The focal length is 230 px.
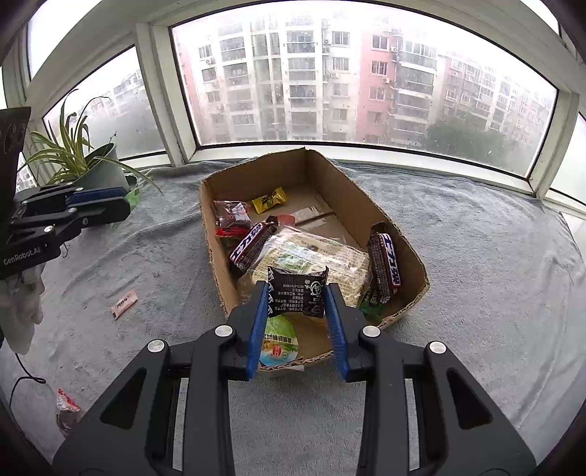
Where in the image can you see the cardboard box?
(403, 234)

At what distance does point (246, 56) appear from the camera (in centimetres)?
29.1

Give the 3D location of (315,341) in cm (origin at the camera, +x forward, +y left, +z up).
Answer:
(19.1, -2.0, -10.2)

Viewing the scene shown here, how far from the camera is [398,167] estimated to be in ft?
1.218

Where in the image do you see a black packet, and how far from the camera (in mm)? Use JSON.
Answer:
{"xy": [297, 291], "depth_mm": 116}

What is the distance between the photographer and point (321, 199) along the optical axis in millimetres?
320

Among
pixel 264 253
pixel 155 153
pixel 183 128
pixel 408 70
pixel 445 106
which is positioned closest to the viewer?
pixel 264 253

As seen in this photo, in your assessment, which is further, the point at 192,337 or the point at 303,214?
the point at 303,214

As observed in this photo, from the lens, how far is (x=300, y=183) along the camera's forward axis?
0.346 m

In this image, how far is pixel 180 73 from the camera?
1.001 feet

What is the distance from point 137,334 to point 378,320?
0.269 meters

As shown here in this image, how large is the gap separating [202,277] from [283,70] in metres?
0.341

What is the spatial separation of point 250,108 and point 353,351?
41.4 centimetres

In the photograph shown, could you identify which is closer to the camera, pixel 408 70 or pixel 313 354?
pixel 313 354

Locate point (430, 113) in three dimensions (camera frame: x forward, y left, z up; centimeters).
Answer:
(31.6, -25.0, 21.5)

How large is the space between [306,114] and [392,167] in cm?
18.3

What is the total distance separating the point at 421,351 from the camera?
0.215 feet

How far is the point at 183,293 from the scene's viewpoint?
0.235m

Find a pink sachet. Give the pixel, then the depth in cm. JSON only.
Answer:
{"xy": [123, 304], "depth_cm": 21.8}

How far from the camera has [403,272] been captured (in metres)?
0.199
